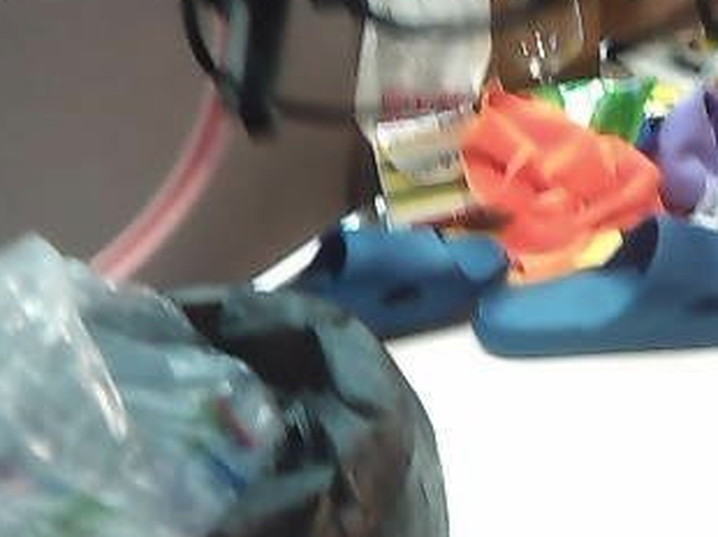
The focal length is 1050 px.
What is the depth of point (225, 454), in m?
0.35
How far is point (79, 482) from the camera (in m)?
0.30
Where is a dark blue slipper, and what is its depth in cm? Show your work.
Position in the image: (684, 283)
Opposite edges: (650, 221), (658, 348)
Apparent span = sqrt((658 - 650)^2 + (348 - 221)^2) = 127 px
Physical span ≈ 10.1 cm
Distance from the camera = focal length * physical span / apparent span = 1050 * 10.1 / 127 = 83.5 cm
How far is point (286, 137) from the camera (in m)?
0.99
